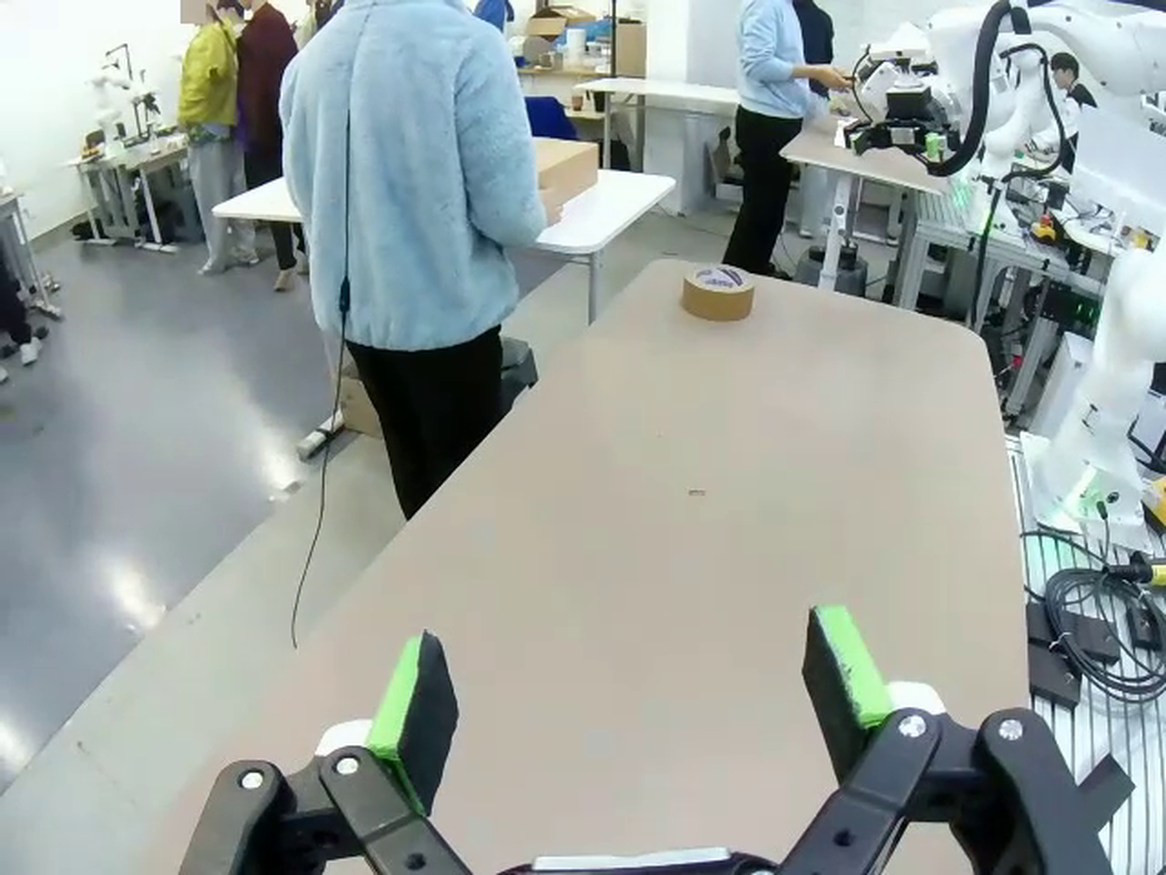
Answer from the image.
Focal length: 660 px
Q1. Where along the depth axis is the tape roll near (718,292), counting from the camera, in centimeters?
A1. 92.7

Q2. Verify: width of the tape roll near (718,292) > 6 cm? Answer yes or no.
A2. yes

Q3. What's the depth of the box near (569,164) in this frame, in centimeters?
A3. 136.9

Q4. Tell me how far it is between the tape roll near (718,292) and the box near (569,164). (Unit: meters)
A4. 0.635

